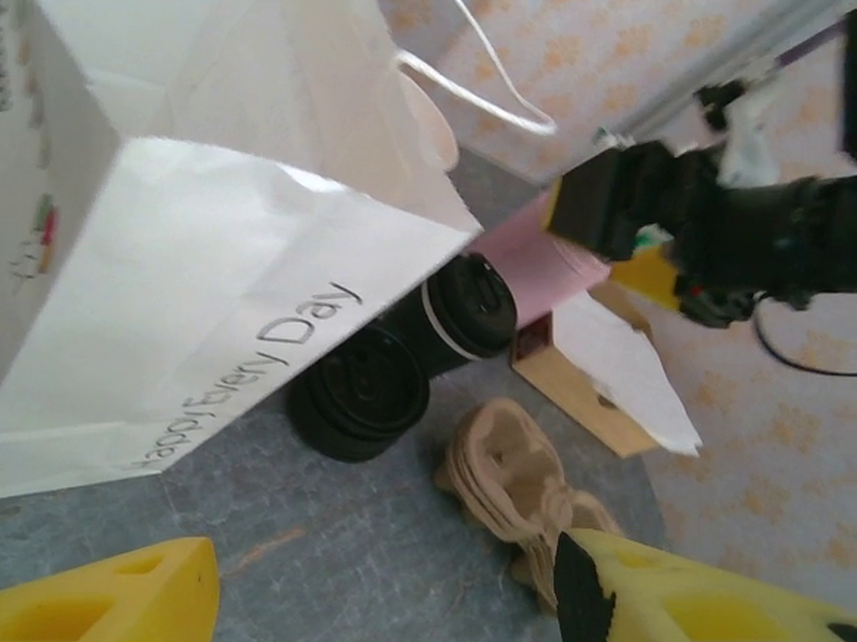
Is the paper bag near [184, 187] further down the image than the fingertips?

no

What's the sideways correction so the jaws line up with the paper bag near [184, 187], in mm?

left by 43 millimetres

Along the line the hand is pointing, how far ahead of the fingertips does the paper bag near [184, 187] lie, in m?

0.055 metres

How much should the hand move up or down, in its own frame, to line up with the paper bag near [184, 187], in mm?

up by 49 millimetres

